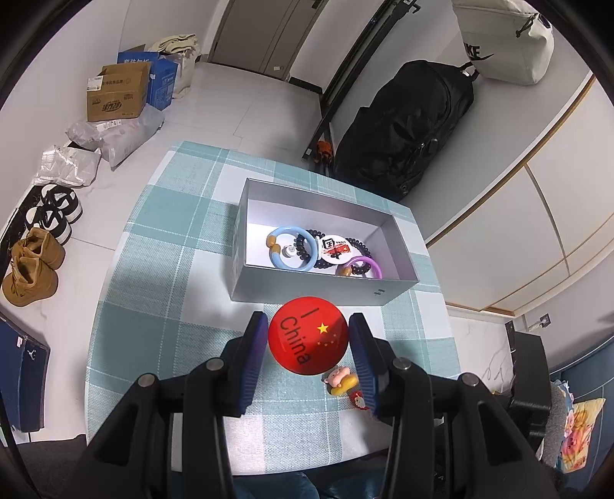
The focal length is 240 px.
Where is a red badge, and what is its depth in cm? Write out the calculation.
Position in the image: (307, 331)
Edges: (308, 296), (308, 375)
Size in the image = 375 - 296 = 79 px
Physical size ≈ 4.1 cm
Distance = focal length * physical size / size in the image = 240 * 4.1 / 79 = 12.5 cm
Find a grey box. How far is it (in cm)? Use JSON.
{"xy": [267, 207], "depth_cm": 24.1}
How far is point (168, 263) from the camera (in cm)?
19.3
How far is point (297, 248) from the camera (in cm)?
26.2
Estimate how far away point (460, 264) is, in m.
0.592
